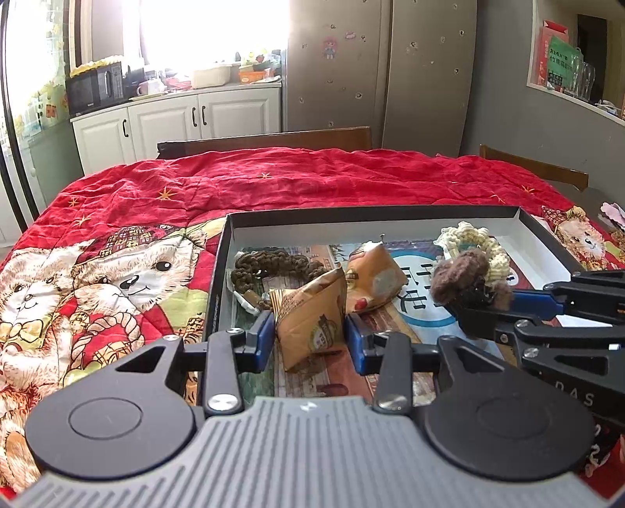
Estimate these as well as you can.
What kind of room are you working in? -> You are working in what looks like a home kitchen or dining area.
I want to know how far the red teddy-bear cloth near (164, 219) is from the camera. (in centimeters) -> roughly 29.6cm
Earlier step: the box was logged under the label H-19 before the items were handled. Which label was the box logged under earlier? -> The box was logged under the label H-19.
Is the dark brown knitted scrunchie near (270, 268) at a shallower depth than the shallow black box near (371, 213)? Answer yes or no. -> yes
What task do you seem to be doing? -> You seem to be picking up or placing a small orange packet in a shallow box.
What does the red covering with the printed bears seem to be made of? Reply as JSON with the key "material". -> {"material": "fabric"}
